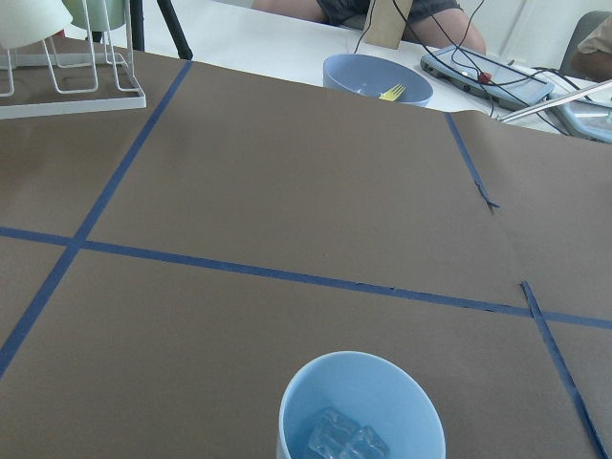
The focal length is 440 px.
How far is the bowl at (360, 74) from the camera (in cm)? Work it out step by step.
Real size ≈ 19.5 cm
Edge pixels: (323, 67), (431, 88)
Apparent size = √((431 - 323)² + (88 - 67)²) = 110 px
Distance from the camera = focal length · real size / apparent size = 440 · 19.5 / 110 = 78.0 cm
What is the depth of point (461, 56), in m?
1.154
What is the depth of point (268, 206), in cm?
44.1
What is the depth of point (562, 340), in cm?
38.0
